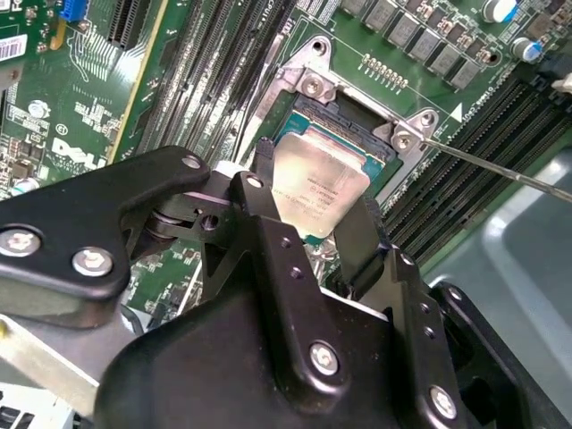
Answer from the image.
What distance separates the surface at [478, 153] from the camera?
[A] 16.0 cm
[B] 7.4 cm
Answer: A
What's the camera depth reading for the cpu at [323, 174]?
[A] 14.7 cm
[B] 29.7 cm
Answer: A
For this image, is the thin metal lever at [500, 171] less than 6 cm away from the camera?
[A] Yes
[B] No
Answer: B
What distance is the open socket at [350, 115] from the camera at?
[A] 2.2 cm
[B] 15.2 cm
[C] 4.1 cm
[D] 7.9 cm
Answer: B
Give me the depth of the surface at [304, 105].
[A] 14.7 cm
[B] 25.0 cm
[C] 42.3 cm
[D] 8.7 cm
Answer: A
Depth comparison between the surface at [570, 187] and the surface at [112, 343]: which is farther?
[A] the surface at [570, 187]
[B] the surface at [112, 343]
Answer: A
does the surface at [508, 68] sit further than 8.7 cm away from the lens
[A] Yes
[B] No
Answer: A
